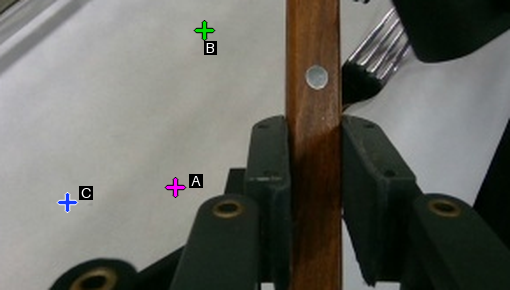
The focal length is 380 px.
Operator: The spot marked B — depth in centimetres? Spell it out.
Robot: Twenty centimetres.
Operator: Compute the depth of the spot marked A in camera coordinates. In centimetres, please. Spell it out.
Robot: Seventeen centimetres.
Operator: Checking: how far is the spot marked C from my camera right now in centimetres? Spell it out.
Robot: Seventeen centimetres.
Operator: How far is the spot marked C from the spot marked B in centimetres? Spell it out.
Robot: Eleven centimetres.
